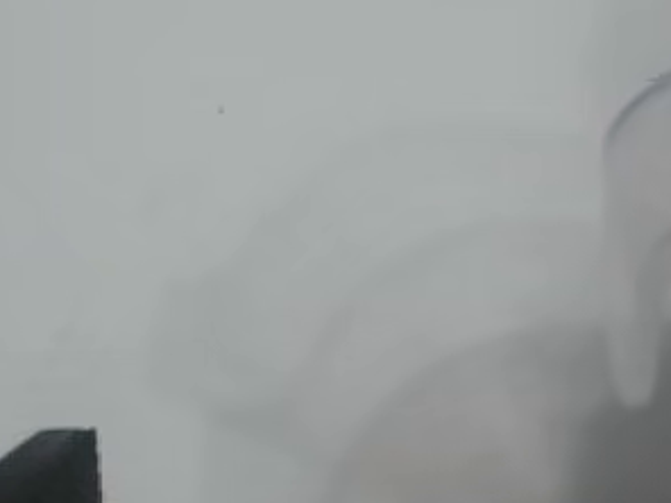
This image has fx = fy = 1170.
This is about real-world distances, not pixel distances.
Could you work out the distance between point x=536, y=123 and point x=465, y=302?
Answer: 1.5 inches.
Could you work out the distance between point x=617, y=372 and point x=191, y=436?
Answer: 2.5 inches.
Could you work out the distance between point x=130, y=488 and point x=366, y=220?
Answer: 2.2 inches.
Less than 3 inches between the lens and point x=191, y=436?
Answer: No.
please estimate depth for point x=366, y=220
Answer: 7.7 inches.
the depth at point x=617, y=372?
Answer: 6.6 inches.
